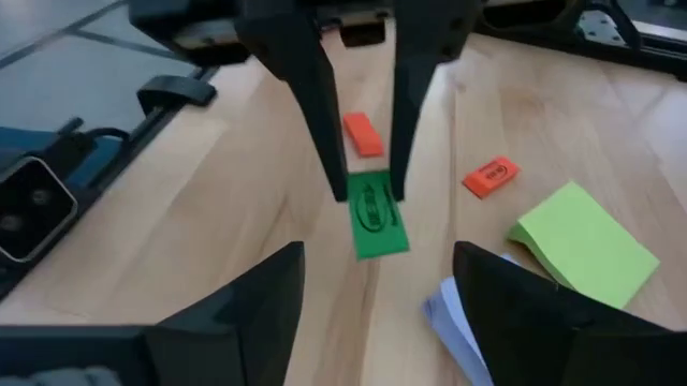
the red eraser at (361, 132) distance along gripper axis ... 19 centimeters
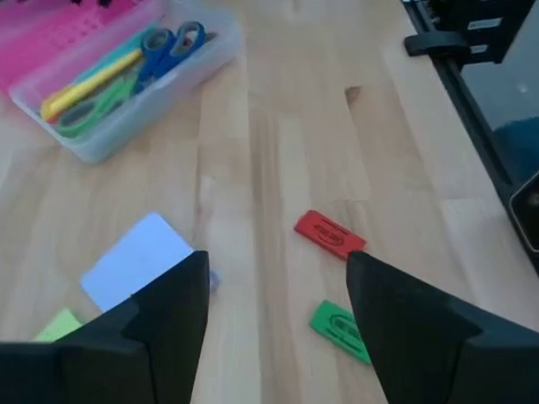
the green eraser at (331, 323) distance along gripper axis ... 9 centimeters
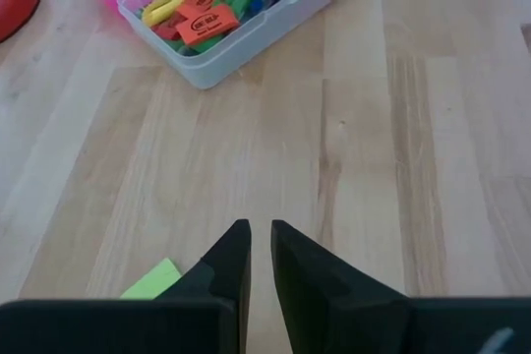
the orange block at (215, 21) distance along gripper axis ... 19 centimeters
